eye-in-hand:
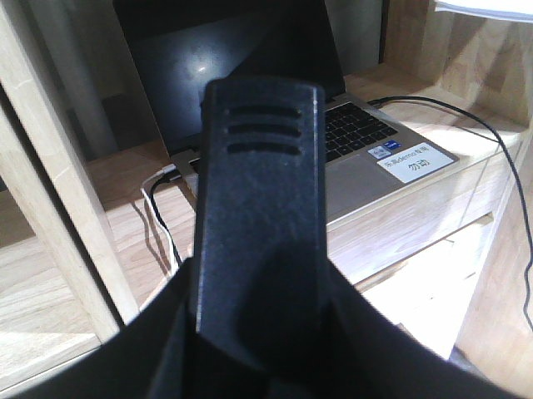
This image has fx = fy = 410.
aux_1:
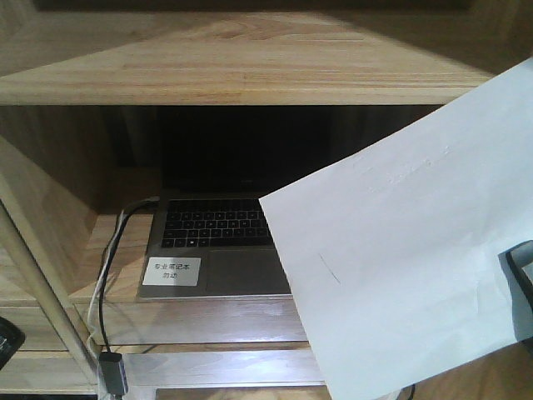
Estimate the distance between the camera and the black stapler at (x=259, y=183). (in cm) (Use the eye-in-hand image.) 10.3cm
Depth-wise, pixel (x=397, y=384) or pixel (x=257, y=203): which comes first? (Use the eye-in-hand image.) pixel (x=397, y=384)
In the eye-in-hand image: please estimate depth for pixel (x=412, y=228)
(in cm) 56.3cm
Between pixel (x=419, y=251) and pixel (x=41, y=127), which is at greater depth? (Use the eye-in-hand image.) pixel (x=419, y=251)
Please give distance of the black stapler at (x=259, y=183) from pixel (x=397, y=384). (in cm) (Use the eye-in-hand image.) 5.4cm
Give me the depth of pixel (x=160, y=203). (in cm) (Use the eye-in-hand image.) 52.4cm
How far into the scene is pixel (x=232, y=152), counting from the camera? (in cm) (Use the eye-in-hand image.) 10.5cm
